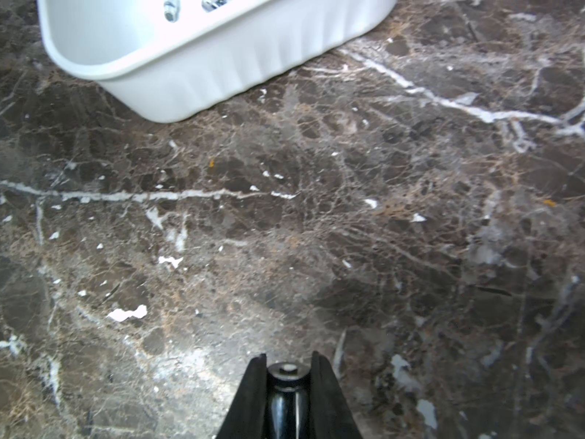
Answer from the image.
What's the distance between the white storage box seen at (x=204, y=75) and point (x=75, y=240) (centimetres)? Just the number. 15.4
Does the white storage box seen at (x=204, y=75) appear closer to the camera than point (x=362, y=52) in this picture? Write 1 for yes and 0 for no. 1
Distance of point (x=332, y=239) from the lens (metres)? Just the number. 0.159
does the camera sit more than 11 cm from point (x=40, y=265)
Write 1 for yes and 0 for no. 1
